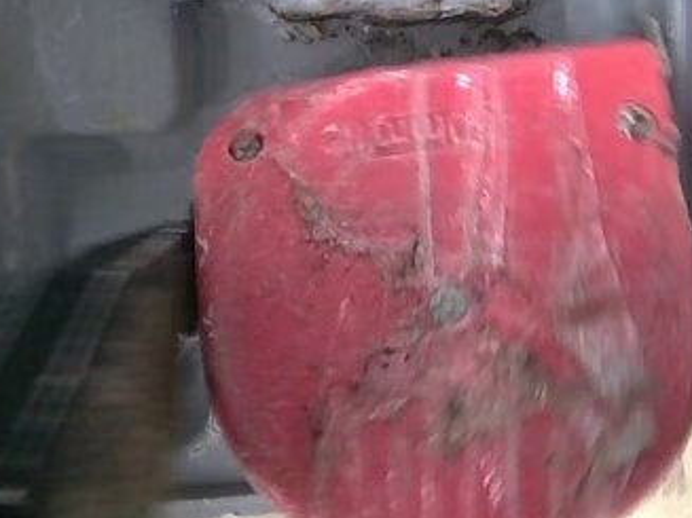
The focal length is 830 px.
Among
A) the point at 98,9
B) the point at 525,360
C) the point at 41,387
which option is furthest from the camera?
the point at 98,9

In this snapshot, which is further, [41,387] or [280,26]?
[280,26]

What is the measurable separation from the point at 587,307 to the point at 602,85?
2.5 cm

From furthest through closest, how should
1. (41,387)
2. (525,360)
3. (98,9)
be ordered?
(98,9)
(525,360)
(41,387)

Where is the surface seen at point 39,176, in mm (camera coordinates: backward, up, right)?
(-112, 11, -41)

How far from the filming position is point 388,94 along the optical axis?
91 millimetres

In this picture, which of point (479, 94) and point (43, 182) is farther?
point (43, 182)

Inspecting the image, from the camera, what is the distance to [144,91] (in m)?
0.113

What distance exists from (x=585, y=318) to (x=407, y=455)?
0.023 metres

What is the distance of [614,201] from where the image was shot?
0.089 m

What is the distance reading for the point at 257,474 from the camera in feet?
0.296

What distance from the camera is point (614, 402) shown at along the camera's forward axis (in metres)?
0.087

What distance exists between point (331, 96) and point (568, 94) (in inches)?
1.03

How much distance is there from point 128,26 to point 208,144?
2.8 centimetres

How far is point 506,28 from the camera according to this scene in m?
0.113

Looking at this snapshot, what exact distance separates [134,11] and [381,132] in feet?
0.139

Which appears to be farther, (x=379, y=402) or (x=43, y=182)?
(x=43, y=182)

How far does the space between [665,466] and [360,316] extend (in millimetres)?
37

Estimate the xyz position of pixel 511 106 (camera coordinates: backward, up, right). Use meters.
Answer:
(-0.089, 0.017, 0.018)

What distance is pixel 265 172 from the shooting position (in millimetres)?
91

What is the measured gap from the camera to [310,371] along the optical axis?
8.9 cm

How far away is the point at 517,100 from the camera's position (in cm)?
9.0

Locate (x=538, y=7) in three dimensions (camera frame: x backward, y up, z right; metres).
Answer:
(-0.113, 0.035, 0.027)
